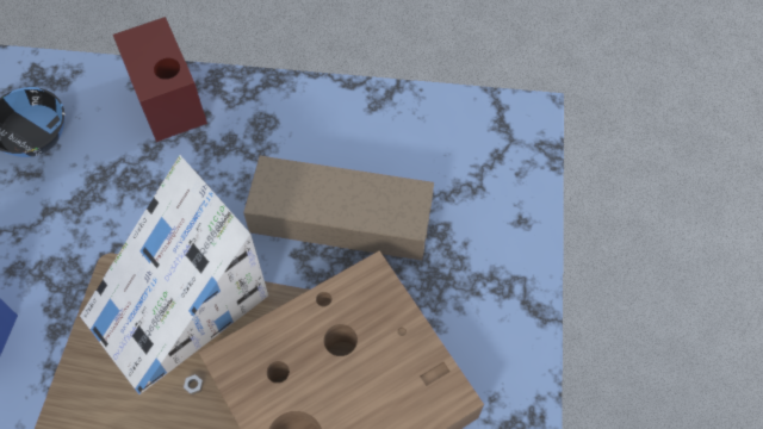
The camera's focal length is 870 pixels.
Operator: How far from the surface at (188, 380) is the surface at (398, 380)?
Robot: 16.6 centimeters.
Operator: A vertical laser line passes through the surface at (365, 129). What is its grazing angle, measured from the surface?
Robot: 90°.
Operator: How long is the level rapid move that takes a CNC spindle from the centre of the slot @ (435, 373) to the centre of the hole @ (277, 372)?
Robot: 11.7 centimeters.
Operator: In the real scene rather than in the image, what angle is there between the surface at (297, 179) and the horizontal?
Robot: 0°.
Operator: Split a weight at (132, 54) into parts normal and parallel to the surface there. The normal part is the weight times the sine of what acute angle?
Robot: 90°.
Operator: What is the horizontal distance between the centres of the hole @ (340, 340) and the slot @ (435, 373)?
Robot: 7.5 centimeters.
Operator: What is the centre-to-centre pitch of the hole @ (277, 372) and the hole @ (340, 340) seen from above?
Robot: 5.2 centimeters.
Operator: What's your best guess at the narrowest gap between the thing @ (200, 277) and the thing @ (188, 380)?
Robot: 1.5 centimeters.
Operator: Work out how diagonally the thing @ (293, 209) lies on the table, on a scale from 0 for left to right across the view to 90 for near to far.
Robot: 10°.
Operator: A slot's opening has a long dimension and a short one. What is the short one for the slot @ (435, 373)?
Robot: 0.9 centimeters.
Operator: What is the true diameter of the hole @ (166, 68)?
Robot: 2.3 centimeters.
